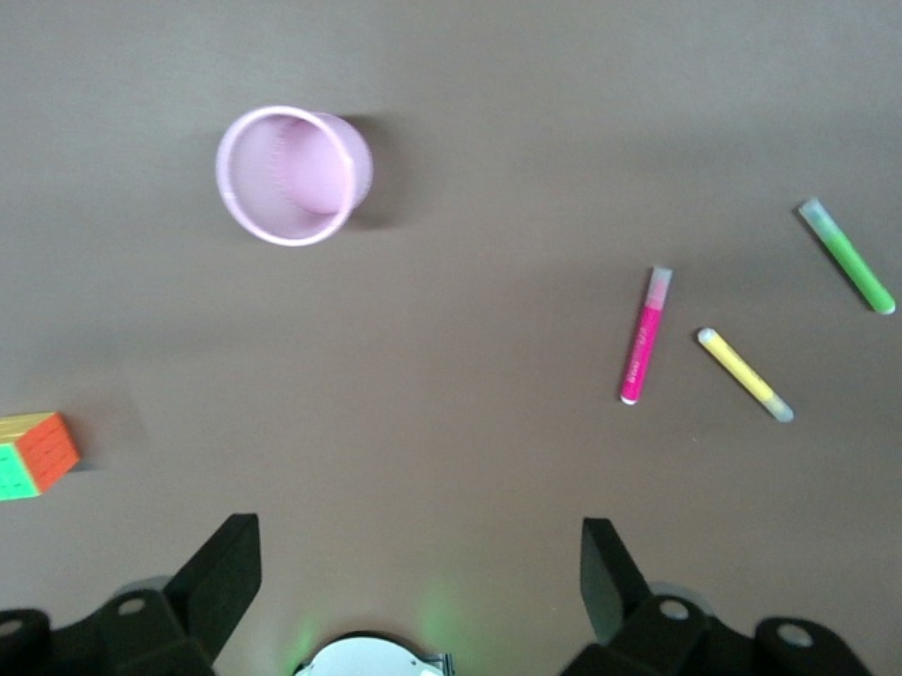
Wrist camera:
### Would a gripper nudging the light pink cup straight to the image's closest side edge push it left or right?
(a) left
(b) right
(a) left

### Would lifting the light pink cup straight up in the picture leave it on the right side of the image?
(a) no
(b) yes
(a) no

